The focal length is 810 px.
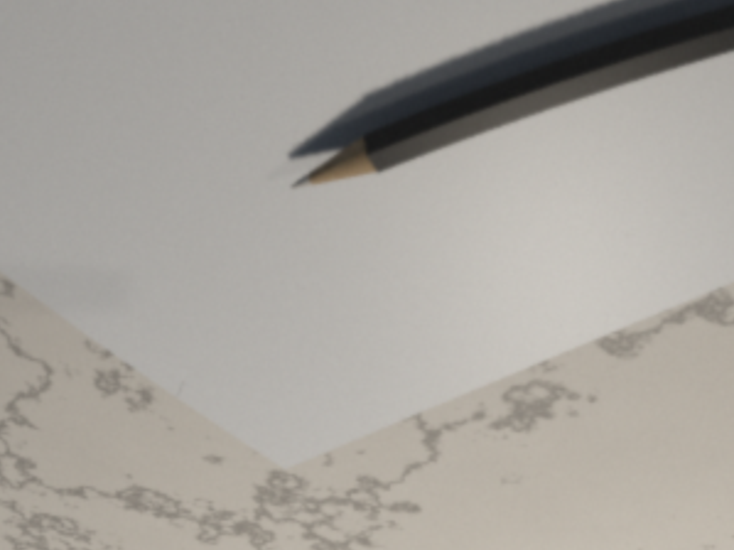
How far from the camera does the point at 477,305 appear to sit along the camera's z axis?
18.2cm

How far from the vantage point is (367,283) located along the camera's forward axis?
18.0 cm

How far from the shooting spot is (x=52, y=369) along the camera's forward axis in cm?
21.6

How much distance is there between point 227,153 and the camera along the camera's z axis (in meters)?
0.159

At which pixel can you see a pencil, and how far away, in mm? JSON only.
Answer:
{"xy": [673, 50], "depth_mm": 122}
